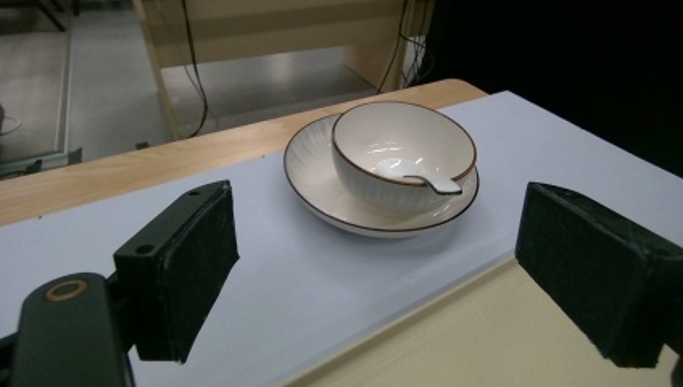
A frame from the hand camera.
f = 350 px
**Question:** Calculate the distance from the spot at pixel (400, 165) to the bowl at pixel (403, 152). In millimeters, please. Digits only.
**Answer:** 13

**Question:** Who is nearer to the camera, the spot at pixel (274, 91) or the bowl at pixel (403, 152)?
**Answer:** bowl at pixel (403, 152)

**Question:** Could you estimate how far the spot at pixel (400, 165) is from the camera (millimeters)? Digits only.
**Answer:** 319

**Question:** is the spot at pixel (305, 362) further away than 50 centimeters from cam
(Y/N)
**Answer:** N

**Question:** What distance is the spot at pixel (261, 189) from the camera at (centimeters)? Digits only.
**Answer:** 33.7

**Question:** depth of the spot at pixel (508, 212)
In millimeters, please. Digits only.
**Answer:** 335

